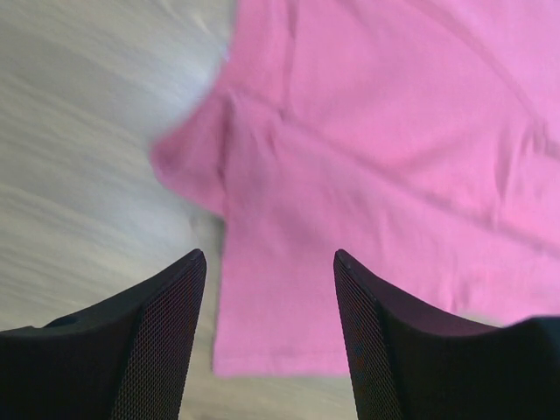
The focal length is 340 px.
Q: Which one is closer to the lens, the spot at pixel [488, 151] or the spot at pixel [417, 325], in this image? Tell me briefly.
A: It's the spot at pixel [417, 325].
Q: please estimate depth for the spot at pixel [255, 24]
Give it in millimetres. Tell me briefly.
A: Roughly 224 mm.
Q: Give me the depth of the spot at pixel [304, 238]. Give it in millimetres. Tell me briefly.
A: It's 261 mm away.
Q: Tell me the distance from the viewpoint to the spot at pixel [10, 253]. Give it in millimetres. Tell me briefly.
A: That's 234 mm.
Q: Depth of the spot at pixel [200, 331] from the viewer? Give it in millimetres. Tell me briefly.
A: 267 mm from the camera.
